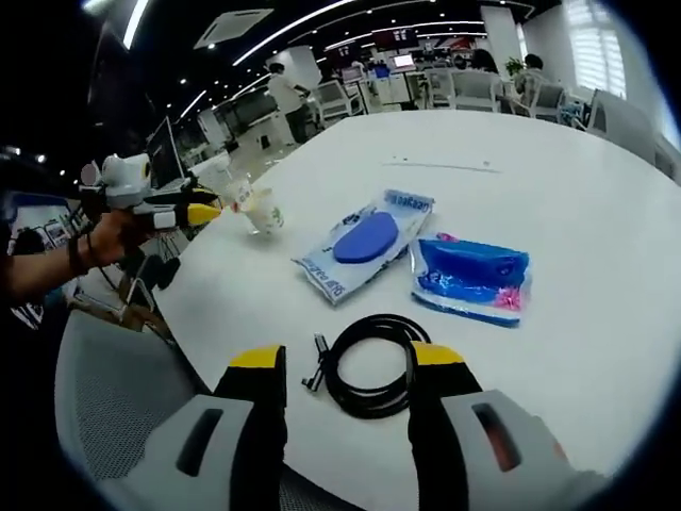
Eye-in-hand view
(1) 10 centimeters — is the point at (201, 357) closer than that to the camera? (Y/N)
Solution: N
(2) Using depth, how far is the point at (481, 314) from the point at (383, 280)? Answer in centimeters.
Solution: 12.6 centimeters
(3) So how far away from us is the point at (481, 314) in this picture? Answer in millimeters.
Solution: 199 millimeters
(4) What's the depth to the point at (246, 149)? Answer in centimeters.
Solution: 467.8 centimeters
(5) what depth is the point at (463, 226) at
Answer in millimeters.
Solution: 296 millimeters
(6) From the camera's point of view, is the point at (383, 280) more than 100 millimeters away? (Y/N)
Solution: Y
